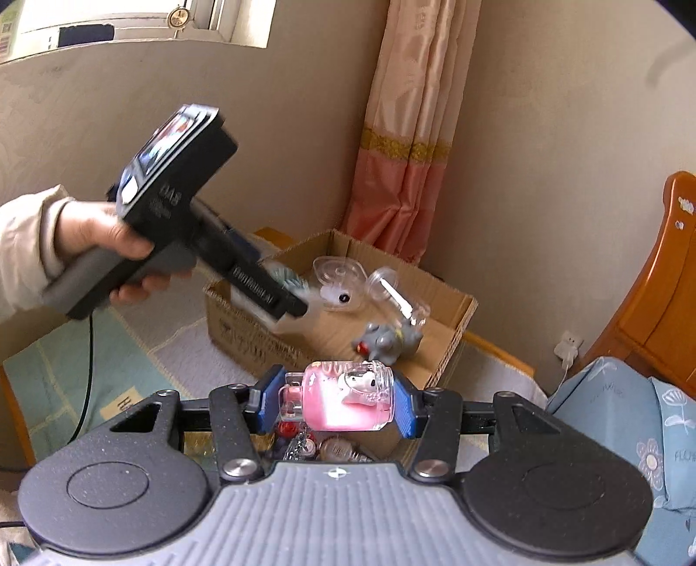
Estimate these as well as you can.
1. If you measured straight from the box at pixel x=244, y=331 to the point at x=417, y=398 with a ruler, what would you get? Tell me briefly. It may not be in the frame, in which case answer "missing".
Around 25.2 centimeters, point to point.
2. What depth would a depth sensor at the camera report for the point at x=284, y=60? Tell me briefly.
49.0 centimeters, roughly.
